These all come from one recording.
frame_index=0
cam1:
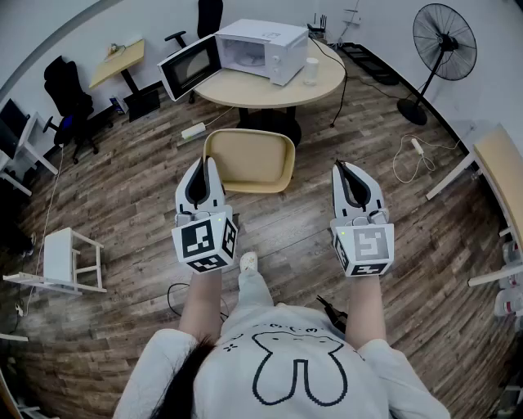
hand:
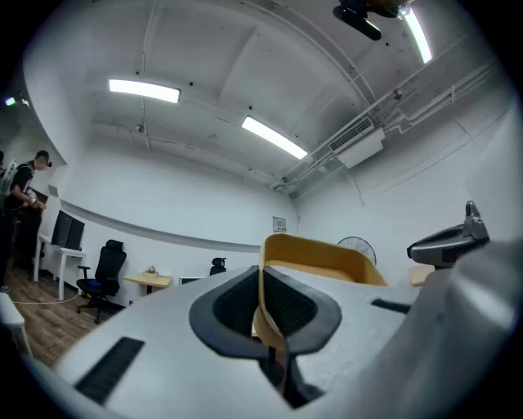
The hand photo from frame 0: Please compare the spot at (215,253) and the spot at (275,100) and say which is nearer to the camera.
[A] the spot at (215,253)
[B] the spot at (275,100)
[B]
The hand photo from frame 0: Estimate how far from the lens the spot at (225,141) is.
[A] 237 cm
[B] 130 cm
[A]
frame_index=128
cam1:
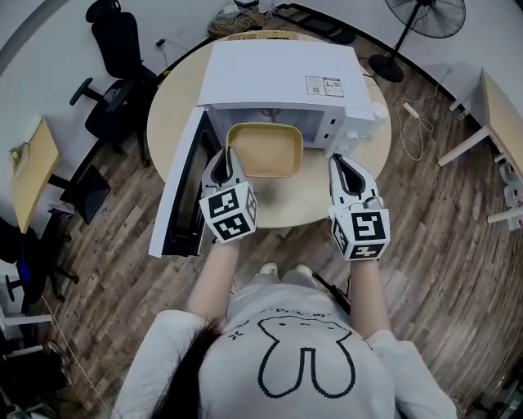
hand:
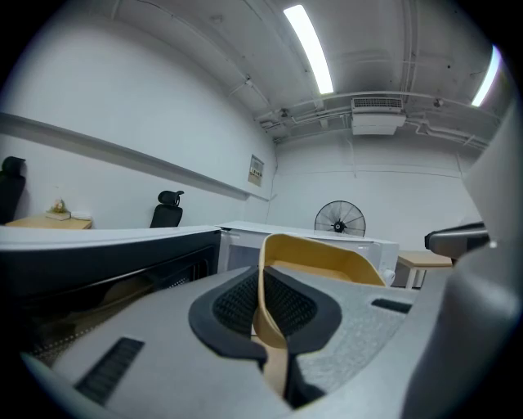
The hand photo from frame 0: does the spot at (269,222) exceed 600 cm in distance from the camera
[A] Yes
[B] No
[B]
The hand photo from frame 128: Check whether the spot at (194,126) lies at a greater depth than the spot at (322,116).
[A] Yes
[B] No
[B]
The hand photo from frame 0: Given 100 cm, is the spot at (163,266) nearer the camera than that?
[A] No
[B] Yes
[A]
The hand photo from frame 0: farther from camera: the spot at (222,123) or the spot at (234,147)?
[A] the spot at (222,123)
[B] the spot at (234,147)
[B]
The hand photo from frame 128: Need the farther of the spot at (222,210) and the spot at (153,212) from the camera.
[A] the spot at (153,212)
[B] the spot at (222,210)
[B]
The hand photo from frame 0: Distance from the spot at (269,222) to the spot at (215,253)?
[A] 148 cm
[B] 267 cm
[A]
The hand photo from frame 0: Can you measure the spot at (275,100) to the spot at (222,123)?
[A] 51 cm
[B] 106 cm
[B]
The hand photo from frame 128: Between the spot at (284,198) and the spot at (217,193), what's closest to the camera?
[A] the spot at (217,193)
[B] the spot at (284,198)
[A]
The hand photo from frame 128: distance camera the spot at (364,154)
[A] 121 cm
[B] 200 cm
[B]
